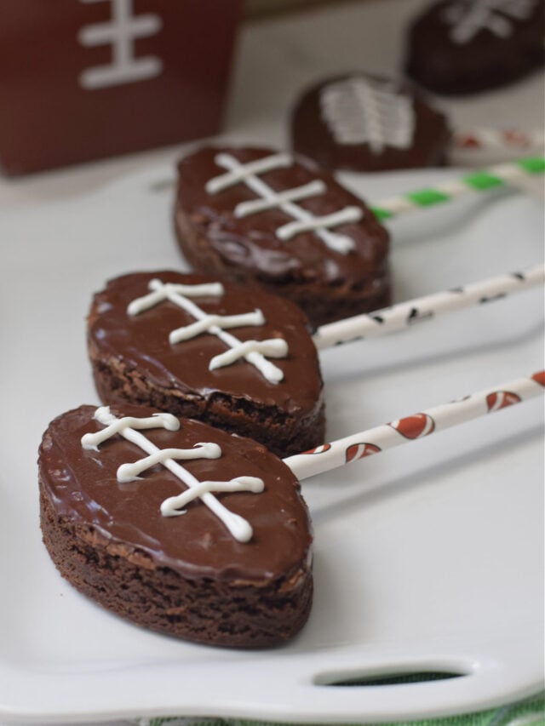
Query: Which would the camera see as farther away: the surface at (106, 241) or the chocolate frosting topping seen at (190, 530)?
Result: the surface at (106, 241)
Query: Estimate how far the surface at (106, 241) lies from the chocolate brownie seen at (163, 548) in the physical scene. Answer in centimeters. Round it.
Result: around 17 cm
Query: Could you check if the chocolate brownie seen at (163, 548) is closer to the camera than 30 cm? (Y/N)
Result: N
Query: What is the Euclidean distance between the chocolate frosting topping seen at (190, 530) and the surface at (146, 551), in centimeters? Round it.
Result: around 1 cm
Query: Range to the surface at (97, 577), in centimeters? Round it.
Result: around 41 cm
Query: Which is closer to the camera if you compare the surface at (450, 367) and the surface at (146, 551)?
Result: the surface at (146, 551)
